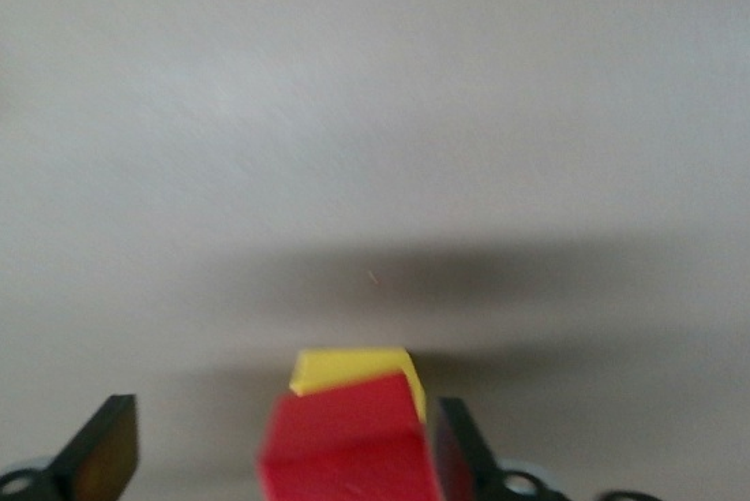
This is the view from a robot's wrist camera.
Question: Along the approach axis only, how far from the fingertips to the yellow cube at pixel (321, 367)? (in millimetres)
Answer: The yellow cube at pixel (321, 367) is 69 mm ahead.

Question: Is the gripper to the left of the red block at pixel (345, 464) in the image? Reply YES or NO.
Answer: YES

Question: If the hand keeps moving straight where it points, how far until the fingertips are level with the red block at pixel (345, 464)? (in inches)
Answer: 0.4 in from the fingertips.

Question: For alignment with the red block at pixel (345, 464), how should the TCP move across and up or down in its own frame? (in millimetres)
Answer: The alignment correction needed for the red block at pixel (345, 464) in the gripper's frame is 19 mm to the right and 24 mm down.

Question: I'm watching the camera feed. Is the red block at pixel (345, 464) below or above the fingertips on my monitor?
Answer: In the image, the red block at pixel (345, 464) is below the fingertips.

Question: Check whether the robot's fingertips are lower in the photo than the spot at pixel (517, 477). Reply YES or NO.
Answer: NO.

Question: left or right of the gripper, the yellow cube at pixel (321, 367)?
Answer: The answer is right.

